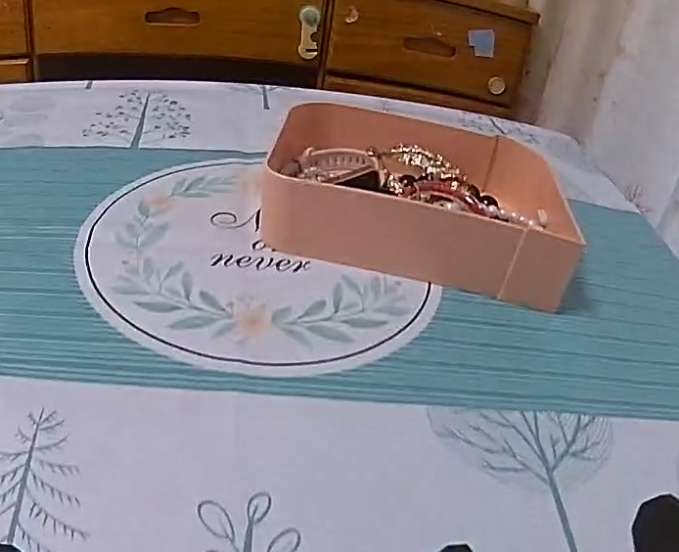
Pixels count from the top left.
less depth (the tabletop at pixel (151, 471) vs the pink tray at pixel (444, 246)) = the tabletop
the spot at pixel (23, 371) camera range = 0.232 m
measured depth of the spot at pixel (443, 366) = 0.281 m
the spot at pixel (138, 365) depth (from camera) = 0.247 m
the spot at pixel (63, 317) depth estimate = 0.263 m
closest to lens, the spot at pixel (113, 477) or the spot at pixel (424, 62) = the spot at pixel (113, 477)
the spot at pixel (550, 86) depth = 0.912 m
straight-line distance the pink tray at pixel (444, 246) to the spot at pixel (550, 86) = 0.725 m
